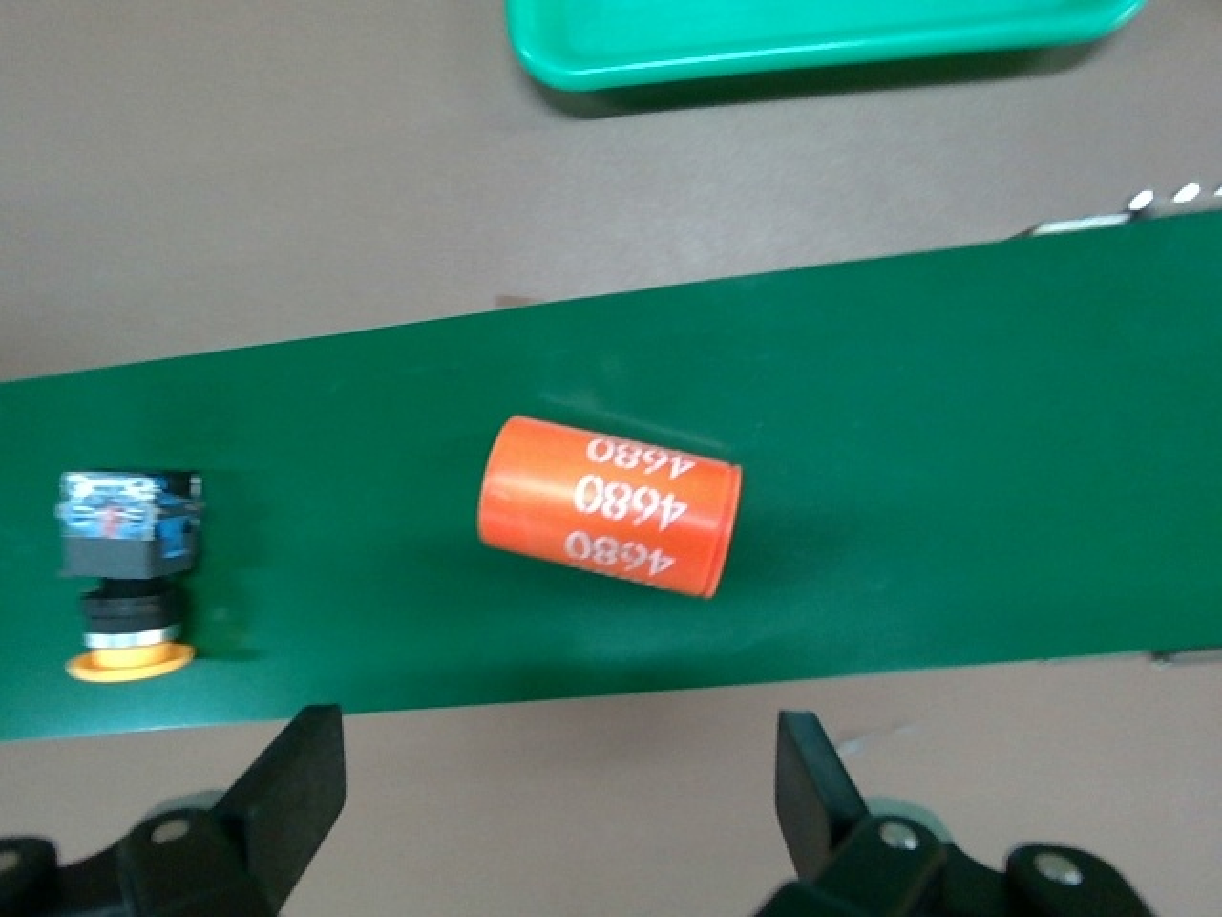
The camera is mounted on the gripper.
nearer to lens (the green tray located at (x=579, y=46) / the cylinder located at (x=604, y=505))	cylinder
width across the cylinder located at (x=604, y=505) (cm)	4.0
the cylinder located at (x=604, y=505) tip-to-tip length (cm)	7.1
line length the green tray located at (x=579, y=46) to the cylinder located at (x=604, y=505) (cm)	22.5
